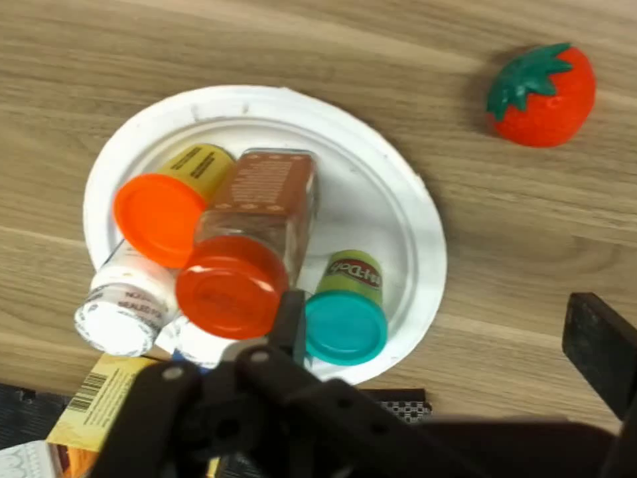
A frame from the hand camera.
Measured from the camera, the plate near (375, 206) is 0.280 metres away.
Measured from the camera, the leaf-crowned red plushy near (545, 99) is 0.197 metres away.
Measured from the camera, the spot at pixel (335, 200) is 0.283 metres away.
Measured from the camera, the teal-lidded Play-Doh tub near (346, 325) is 0.263 metres away.
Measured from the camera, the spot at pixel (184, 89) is 0.262 metres away.
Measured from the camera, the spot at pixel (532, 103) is 0.199 metres away.
